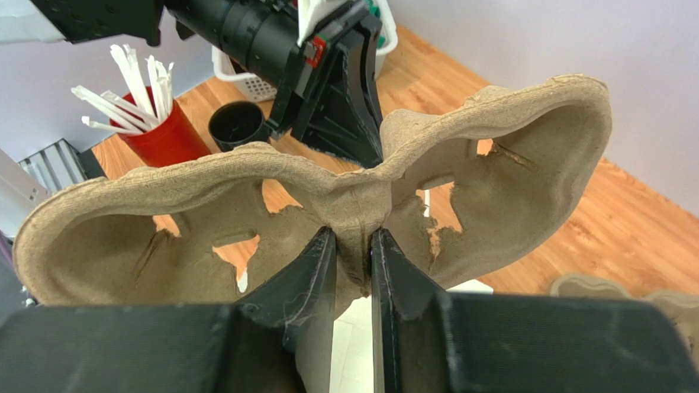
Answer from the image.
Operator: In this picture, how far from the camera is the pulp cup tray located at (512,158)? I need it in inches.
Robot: 6.6
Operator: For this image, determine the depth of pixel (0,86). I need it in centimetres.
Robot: 67.4
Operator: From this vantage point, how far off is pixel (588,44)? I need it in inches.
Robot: 22.3
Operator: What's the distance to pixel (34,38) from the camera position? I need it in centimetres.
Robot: 25.8
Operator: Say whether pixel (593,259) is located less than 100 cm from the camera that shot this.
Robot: Yes.
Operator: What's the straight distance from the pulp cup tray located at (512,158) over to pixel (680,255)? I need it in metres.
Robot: 0.596
